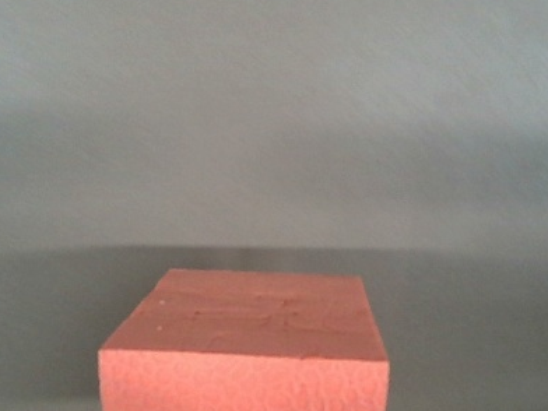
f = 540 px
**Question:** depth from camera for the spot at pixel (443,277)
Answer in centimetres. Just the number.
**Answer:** 23.2

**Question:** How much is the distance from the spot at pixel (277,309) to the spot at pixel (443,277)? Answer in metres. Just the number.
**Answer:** 0.122

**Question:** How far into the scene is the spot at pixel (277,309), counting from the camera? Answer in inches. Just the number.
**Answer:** 5.3

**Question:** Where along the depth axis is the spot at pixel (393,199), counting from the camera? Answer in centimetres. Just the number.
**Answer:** 22.5

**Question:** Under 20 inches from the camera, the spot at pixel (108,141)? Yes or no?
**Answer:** yes

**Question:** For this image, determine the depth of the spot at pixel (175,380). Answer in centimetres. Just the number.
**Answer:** 10.9

